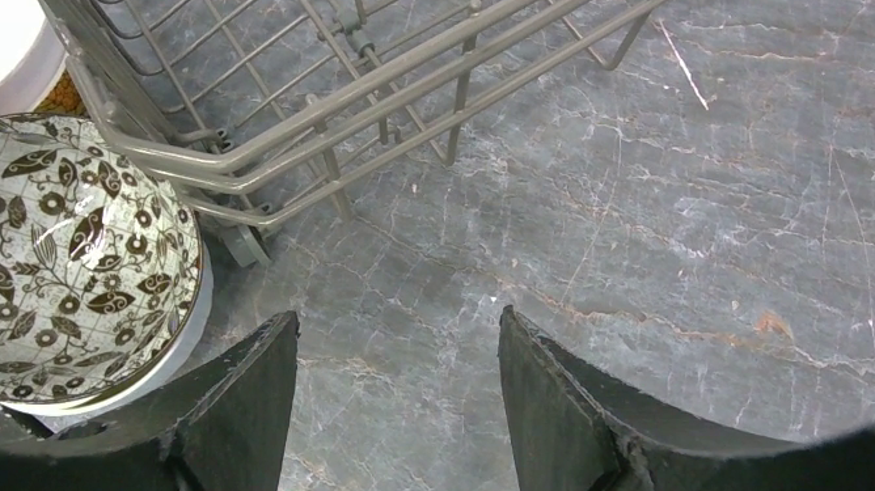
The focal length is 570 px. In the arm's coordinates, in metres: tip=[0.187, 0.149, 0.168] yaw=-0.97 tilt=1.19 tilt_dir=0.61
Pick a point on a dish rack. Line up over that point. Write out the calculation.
Dish rack: pixel (408, 67)
Spot straight below the gripper: (408, 379)
Error right in the image ≈ 0.003 m
Error up in the image ≈ 0.083 m
Image right, in the arm's axes = (cos(yaw), sin(yaw)) = (cos(-0.97), sin(-0.97)) = (0.565, -0.825)
Image up, in the arm's axes = (-sin(yaw), cos(yaw)) = (0.825, 0.565)
Move = error right × image right + error up × image up = 0.003 × (0.565, -0.825) + 0.083 × (0.825, 0.565) = (0.070, 0.044) m
Goal = tip + move = (0.187, 0.149) + (0.070, 0.044) = (0.257, 0.193) m
Distance to move = √(0.070² + 0.044²) = 0.083 m
Lined up before moving (within 0.02 m)? 0.083 ≥ 0.02, so no
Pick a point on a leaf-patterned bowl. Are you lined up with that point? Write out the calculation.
Leaf-patterned bowl: pixel (37, 313)
Spot straight below the gripper: (408, 379)
Error right in the image ≈ -0.170 m
Error up in the image ≈ 0.026 m
Image right, in the arm's axes = (cos(yaw), sin(yaw)) = (cos(-0.97), sin(-0.97)) = (0.565, -0.825)
Image up, in the arm's axes = (-sin(yaw), cos(yaw)) = (0.825, 0.565)
Move = error right × image right + error up × image up = -0.170 × (0.565, -0.825) + 0.026 × (0.825, 0.565) = (-0.075, 0.155) m
Goal = tip + move = (0.187, 0.149) + (-0.075, 0.155) = (0.112, 0.304) m
Distance to move = √((-0.075)² + 0.155²) = 0.172 m
Lined up (within 0.02 m)? 0.172 ≥ 0.02, so no
